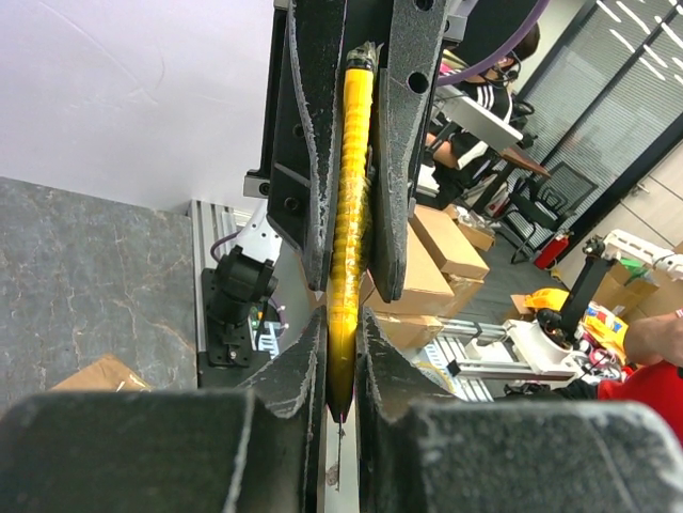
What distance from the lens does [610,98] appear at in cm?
368.8

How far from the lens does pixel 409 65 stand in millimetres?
151

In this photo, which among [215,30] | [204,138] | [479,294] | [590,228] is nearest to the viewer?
[215,30]

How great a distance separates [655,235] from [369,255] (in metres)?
4.004

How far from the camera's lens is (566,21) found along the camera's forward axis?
395.4 centimetres

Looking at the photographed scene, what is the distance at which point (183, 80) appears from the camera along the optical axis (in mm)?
706

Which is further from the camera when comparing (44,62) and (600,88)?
(600,88)

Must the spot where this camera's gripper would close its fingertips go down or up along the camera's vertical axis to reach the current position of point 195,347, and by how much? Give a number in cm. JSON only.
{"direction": "down", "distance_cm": 11.5}

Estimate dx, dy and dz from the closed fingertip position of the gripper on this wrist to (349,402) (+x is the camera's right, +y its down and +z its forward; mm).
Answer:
(2, 22, -31)

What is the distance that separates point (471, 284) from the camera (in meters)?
0.910

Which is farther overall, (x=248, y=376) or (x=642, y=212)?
(x=642, y=212)

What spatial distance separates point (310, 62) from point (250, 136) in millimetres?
721

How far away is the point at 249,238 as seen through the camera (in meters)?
0.585

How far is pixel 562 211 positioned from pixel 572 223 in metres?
0.149

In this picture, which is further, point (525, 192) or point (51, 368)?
point (525, 192)

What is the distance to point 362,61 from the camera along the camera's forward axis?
0.464 ft

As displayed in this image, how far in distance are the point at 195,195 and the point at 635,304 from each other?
3492 millimetres

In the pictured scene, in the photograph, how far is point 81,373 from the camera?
302 millimetres

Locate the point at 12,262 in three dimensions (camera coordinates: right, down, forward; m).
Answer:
(-0.469, 0.006, 0.579)

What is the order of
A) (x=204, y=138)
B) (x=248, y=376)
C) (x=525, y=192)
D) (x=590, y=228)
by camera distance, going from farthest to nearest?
1. (x=525, y=192)
2. (x=590, y=228)
3. (x=204, y=138)
4. (x=248, y=376)

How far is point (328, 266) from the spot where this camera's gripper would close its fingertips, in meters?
0.035

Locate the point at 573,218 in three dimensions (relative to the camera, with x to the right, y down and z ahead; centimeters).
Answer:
(210.9, -37.0, 388.4)

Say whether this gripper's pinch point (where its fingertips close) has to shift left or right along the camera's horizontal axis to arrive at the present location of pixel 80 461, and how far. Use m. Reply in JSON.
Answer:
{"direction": "left", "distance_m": 0.018}

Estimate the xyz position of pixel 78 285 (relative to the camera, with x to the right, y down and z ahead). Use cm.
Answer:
(-39.1, 4.0, 60.2)

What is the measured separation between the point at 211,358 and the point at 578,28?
4.727m

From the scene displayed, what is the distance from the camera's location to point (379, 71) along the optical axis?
0.149 metres

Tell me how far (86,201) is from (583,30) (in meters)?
4.651
